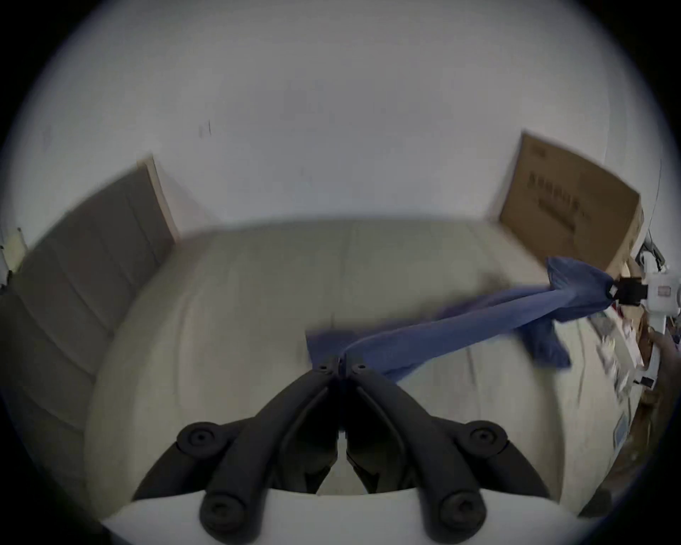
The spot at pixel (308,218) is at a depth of 71.8 centimetres.
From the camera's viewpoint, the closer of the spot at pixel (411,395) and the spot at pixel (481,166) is the spot at pixel (411,395).
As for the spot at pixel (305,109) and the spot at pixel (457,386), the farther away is the spot at pixel (305,109).
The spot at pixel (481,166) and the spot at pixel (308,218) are 74.3 centimetres apart.
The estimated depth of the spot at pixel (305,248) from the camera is 56.7 centimetres.
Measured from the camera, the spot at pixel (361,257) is 52.8 centimetres away.
